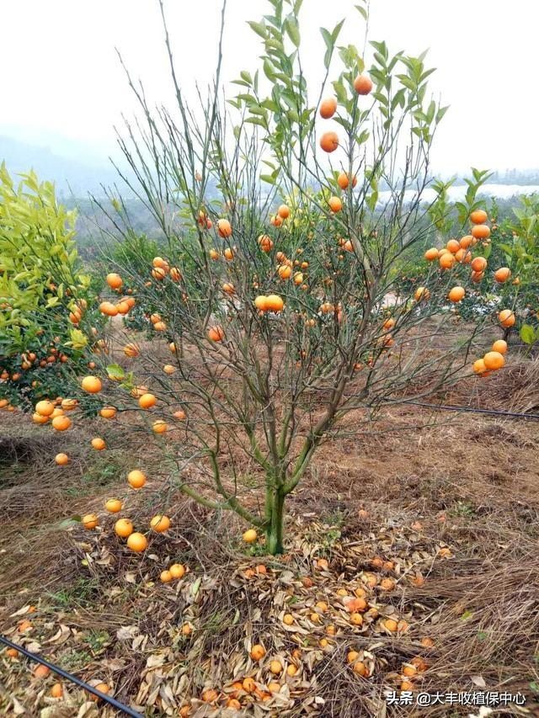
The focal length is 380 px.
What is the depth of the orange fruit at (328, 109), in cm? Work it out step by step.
Opposite edges: (328, 98), (328, 119)
Actual size ≈ 7.4 cm
Size in pixels = 119 − 98 = 21 px
Distance = focal length × actual size ÷ size in pixels = 380 × 7.4 ÷ 21 = 133.9 cm
